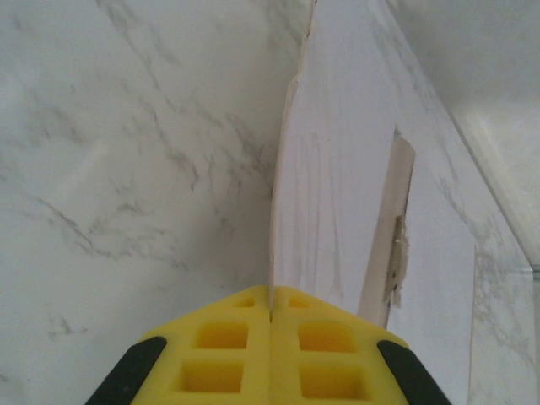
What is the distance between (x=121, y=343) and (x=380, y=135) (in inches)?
12.49

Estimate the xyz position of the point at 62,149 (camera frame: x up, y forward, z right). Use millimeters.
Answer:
(24, 154, -97)

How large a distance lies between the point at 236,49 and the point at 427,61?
1.257 ft

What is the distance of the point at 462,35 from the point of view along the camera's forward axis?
0.459 m

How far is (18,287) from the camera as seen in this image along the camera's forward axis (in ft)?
0.445

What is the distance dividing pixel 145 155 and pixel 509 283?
0.715 m

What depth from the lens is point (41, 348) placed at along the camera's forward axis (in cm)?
13.8

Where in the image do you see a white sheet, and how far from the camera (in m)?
(337, 169), 0.296 m

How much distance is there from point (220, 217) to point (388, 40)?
0.355 meters

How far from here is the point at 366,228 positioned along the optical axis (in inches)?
12.36

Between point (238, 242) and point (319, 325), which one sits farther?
point (238, 242)

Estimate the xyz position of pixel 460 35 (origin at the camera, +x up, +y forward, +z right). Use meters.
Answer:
(0.233, 0.460, 0.270)

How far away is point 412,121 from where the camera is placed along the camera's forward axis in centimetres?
43.2

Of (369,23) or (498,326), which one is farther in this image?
(498,326)

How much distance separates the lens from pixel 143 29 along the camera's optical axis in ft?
0.629

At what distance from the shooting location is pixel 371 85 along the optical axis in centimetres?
36.9

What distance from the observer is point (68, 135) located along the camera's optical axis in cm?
15.7

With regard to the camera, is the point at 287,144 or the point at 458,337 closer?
the point at 287,144
